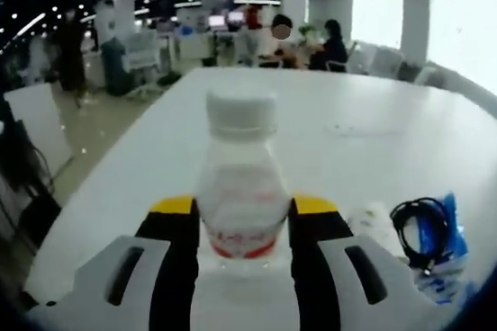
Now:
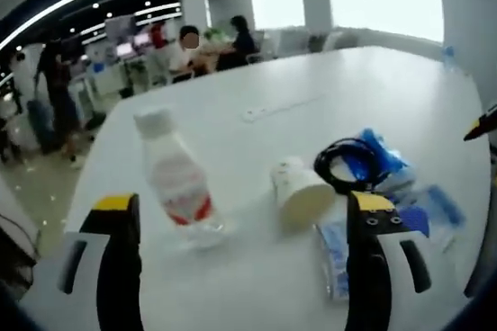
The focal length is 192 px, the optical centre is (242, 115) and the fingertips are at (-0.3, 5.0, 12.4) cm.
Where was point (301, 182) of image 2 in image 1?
[383, 242]
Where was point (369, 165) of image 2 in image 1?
[438, 237]
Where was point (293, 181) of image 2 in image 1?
[376, 238]
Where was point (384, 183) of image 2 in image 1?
[444, 265]
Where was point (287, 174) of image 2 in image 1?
[372, 228]
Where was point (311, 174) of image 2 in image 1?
[394, 235]
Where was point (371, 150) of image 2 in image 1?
[445, 219]
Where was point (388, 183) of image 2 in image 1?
[445, 266]
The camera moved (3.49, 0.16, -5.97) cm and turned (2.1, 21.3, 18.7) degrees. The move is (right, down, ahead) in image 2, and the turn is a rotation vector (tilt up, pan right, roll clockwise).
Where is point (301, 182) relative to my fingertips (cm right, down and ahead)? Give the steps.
In image 1: (383, 242)
Lens distortion: too large to triangulate
Estimated depth ≈ 18.6 cm
Right of the camera ≈ 6.2 cm
Down from the camera ≈ 7.0 cm
From the fingertips = (right, down, depth) − fingertips = (6.2, 7.0, 18.6) − (-0.3, 5.0, 12.4) = (6.5, 2.0, 6.2) cm
If I closed now, would that point be between the fingertips? no
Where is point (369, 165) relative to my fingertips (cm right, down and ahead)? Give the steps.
In image 1: (438, 237)
Lens distortion: too large to triangulate
Estimated depth ≈ 24.4 cm
Right of the camera ≈ 19.9 cm
Down from the camera ≈ 7.7 cm
From the fingertips = (right, down, depth) − fingertips = (19.9, 7.7, 24.4) − (-0.3, 5.0, 12.4) = (20.2, 2.7, 12.0) cm
If I closed now, would that point be between the fingertips? no
